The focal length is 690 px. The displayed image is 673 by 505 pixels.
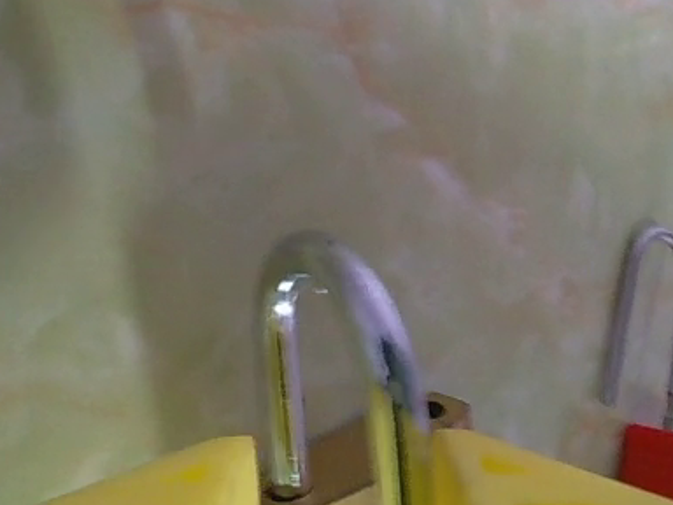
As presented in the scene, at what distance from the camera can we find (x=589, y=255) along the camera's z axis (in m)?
0.189

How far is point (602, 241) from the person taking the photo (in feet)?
0.634

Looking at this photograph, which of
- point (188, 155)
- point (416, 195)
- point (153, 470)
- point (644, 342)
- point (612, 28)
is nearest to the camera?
point (153, 470)

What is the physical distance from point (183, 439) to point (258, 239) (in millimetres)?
33

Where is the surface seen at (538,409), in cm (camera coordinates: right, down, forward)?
(5.1, 3.9, 17.6)

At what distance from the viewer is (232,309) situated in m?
0.112

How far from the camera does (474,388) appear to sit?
15.7 cm

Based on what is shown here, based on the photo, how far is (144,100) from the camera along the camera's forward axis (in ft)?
0.323

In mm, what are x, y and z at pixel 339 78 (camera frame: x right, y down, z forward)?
(0, -32, 124)

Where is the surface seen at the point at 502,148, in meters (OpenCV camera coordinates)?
(0.039, -0.024, 0.158)

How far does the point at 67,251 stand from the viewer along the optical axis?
0.305ft

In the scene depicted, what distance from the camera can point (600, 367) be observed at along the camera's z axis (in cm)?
19.6

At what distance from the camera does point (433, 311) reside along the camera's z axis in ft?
0.478

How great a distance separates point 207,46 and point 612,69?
134 mm

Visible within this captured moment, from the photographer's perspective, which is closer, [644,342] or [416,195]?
[416,195]

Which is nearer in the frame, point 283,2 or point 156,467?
point 156,467

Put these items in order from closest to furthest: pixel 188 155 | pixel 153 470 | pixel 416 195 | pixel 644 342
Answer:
pixel 153 470 < pixel 188 155 < pixel 416 195 < pixel 644 342

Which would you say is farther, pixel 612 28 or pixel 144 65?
pixel 612 28

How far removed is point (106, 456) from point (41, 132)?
0.047 metres

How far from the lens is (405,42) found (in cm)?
13.4

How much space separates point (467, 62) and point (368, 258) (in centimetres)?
5.1

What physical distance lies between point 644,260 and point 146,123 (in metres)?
0.168
